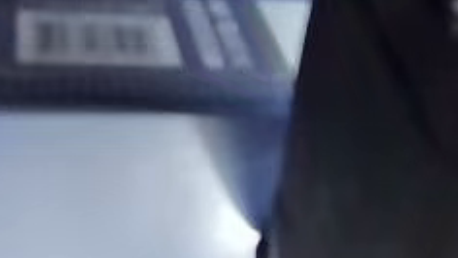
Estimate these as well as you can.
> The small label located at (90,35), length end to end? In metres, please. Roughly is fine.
About 0.02 m
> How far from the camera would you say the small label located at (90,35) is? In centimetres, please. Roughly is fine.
About 8 cm
